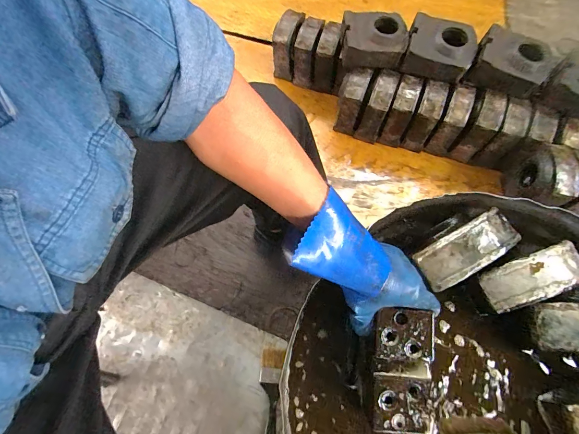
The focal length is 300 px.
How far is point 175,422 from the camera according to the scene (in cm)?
68.8

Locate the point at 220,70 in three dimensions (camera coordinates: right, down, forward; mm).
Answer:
(-63, -133, 275)

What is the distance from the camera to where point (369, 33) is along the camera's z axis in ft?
2.883

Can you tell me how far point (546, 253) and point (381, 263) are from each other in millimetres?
274

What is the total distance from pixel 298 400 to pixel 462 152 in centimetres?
89.2

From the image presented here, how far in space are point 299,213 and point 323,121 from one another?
0.818 metres

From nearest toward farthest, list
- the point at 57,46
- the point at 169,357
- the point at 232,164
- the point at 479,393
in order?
the point at 57,46, the point at 232,164, the point at 479,393, the point at 169,357

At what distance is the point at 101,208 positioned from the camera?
0.251 meters

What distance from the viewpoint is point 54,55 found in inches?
7.72

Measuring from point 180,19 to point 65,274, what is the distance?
0.755ft

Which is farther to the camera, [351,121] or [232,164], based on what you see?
[351,121]

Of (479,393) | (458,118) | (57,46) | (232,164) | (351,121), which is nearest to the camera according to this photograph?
(57,46)

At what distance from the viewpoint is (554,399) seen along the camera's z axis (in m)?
0.421

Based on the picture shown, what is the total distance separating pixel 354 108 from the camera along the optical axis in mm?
927

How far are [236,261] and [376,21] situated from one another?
80.8cm

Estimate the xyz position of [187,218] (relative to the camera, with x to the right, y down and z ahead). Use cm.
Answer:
(-14.4, 0.3, 42.4)

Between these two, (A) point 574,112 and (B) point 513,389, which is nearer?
(B) point 513,389

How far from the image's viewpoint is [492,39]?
85.2cm

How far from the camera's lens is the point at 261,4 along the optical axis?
53.37 inches

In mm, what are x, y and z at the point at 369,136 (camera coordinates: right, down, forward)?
(264, -266, 1003)

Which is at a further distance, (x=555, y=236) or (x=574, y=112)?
(x=574, y=112)

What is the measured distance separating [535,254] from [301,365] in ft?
1.236

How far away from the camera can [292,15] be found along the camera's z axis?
1.048m
